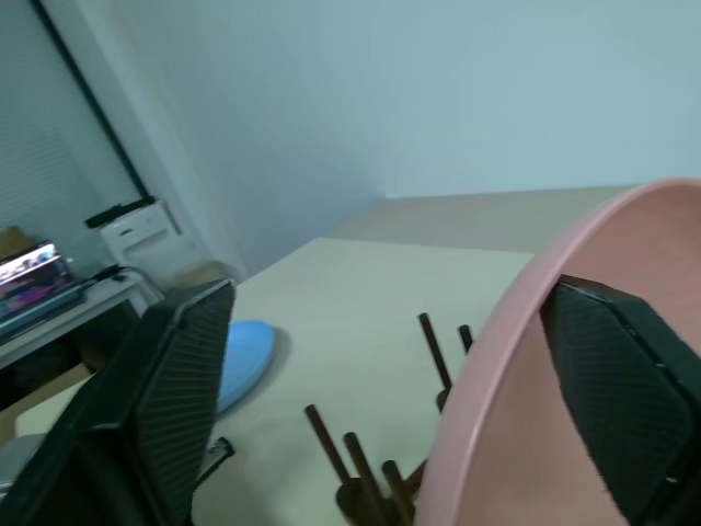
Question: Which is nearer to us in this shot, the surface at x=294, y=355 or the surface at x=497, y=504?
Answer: The surface at x=497, y=504 sits closer.

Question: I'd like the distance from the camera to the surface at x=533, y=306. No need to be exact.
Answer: That's 9 centimeters.

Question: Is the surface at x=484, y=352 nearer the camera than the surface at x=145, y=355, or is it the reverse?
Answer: The surface at x=145, y=355, I think.

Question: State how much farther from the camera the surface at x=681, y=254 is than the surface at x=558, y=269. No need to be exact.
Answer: Roughly 4 centimeters farther from the camera.

